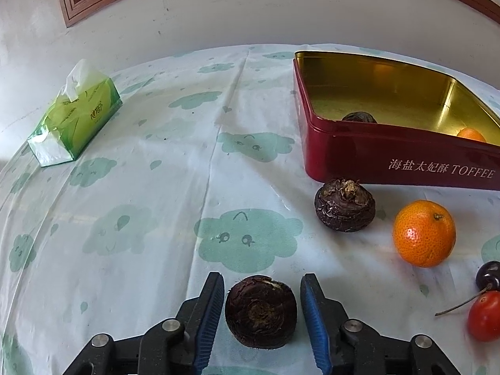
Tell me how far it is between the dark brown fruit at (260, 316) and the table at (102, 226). around 14.8 centimeters
